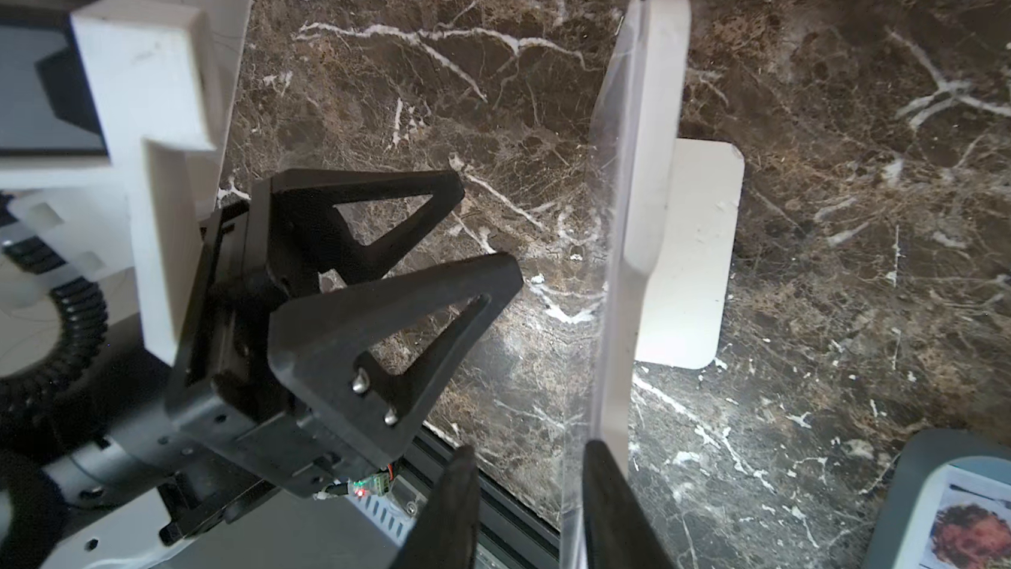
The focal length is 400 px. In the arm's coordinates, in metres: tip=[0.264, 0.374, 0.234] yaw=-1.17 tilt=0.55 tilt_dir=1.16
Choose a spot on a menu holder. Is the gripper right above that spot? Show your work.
Menu holder: at (653, 127)
Spot straight below the gripper: (650, 288)
Gap right in the picture ≈ 0.025 m
Gap up in the picture ≈ 0.073 m
Picture right, in the arm's axes = (cos(yaw), sin(yaw)) = (cos(-1.17), sin(-1.17)) = (0.390, -0.921)
Picture up, in the arm's axes = (-sin(yaw), cos(yaw)) = (0.921, 0.390)
Move = gap right × picture right + gap up × picture up = 0.025 × (0.390, -0.921) + 0.073 × (0.921, 0.390) = (0.077, 0.005) m
Target = tip + move = (0.264, 0.374) + (0.077, 0.005) = (0.341, 0.379) m
Length of the move = √(0.077² + 0.005²) = 0.077 m
Lined up (within 0.02 m)? 0.077 ≥ 0.02, so no
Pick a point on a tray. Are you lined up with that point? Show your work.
Tray: at (905, 514)
Spot straight below the gripper: (650, 288)
Gap right in the picture ≈ 0.144 m
Gap up in the picture ≈ -0.102 m
Picture right, in the arm's axes = (cos(yaw), sin(yaw)) = (cos(-1.17), sin(-1.17)) = (0.390, -0.921)
Picture up, in the arm's axes = (-sin(yaw), cos(yaw)) = (0.921, 0.390)
Move = gap right × picture right + gap up × picture up = 0.144 × (0.390, -0.921) + (-0.102) × (0.921, 0.390) = (-0.038, -0.172) m
Target = tip + move = (0.264, 0.374) + (-0.038, -0.172) = (0.226, 0.202) m
Length of the move = √((-0.038)² + (-0.172)²) = 0.176 m
Lined up (within 0.02 m)? 0.176 ≥ 0.02, so no
